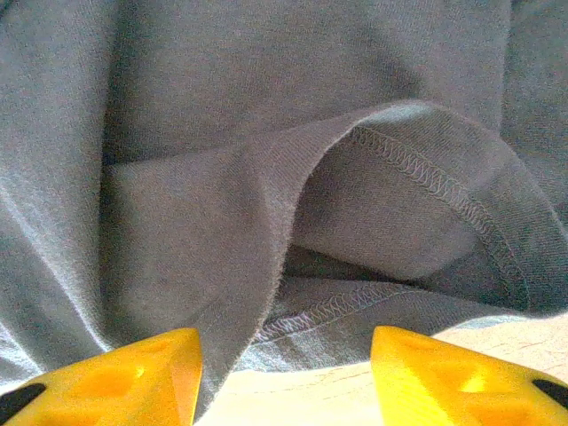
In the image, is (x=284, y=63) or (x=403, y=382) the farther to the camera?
(x=284, y=63)

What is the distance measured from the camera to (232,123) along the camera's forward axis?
120 mm

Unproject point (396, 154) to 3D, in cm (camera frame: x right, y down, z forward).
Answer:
(3.5, -1.8, 10.3)

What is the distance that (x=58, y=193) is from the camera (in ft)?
0.34

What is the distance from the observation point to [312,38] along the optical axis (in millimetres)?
112

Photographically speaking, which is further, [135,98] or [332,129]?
[135,98]

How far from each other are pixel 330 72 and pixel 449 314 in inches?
3.27

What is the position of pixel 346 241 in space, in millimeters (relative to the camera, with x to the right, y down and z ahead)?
(21, 9, 109)

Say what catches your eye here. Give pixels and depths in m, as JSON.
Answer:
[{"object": "counter", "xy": [311, 390], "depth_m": 0.159}]

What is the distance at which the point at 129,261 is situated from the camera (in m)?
0.11

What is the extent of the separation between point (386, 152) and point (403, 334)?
0.169 feet

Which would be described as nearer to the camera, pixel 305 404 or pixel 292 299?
pixel 292 299

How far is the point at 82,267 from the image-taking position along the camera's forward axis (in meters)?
0.11

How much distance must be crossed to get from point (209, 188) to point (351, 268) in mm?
52

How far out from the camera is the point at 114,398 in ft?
0.20

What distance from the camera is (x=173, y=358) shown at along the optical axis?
7.4cm

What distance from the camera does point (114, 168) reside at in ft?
0.36

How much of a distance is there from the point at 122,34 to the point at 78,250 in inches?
2.78
